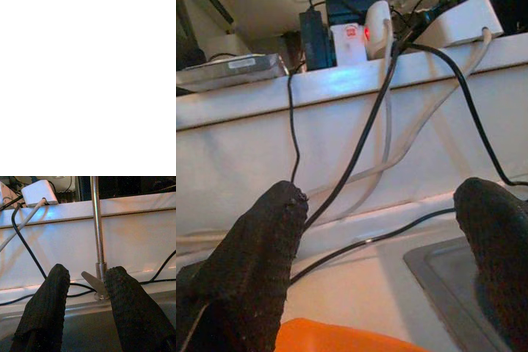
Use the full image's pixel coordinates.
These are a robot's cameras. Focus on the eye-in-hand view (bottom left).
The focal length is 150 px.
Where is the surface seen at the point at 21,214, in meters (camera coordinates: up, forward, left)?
(0.116, 0.333, 0.158)

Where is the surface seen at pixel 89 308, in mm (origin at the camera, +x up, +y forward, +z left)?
(-102, 341, -3)

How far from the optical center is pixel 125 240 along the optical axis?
407 millimetres

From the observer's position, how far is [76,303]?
0.365 metres

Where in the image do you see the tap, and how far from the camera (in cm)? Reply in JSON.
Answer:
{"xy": [96, 223], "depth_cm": 32.4}

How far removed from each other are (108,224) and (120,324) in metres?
0.343

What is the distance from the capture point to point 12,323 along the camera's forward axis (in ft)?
0.983

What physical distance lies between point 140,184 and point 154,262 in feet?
0.729

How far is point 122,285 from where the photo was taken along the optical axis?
82 mm

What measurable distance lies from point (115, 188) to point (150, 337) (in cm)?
46.7

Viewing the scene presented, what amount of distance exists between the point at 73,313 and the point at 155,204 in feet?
1.079

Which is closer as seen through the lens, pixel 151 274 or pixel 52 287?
pixel 52 287

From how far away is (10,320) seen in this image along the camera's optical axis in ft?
1.015

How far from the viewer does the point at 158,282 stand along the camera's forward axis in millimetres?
424

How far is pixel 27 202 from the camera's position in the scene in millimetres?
315

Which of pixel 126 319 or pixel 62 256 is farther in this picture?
pixel 62 256

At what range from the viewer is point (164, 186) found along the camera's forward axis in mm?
407
